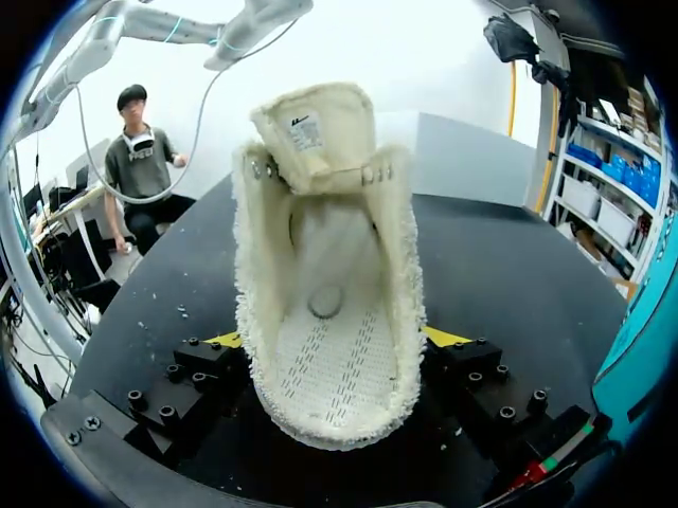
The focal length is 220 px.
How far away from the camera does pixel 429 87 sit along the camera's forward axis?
3.916ft

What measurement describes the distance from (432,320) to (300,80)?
5.215 ft

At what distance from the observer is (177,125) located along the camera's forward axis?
3.671 ft

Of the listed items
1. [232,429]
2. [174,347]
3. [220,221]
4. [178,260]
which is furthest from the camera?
[220,221]

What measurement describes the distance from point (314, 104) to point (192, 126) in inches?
65.45

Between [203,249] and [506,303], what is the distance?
0.938 feet

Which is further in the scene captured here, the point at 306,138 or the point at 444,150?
the point at 444,150

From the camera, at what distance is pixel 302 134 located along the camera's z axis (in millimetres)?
148

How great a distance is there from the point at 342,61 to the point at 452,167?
1.36 meters

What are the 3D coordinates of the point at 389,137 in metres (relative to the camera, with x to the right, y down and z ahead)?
(0.113, -0.261, 0.458)

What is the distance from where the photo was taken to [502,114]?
1.26 metres

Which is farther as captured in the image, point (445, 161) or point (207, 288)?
point (445, 161)

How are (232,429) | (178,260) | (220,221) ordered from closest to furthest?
(232,429)
(178,260)
(220,221)

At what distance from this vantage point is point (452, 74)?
111.4cm

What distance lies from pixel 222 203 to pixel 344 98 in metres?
0.25

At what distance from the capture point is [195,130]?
119.3 cm

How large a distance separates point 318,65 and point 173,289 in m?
1.58

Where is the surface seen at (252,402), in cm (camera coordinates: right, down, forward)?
(-4.4, 7.7, 8.8)

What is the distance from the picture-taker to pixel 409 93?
123.2 centimetres

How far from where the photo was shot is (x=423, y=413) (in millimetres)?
86

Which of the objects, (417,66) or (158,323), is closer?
(158,323)

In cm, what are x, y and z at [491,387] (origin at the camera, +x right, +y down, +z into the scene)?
(4.9, 4.4, 5.0)

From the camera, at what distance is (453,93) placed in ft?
3.96
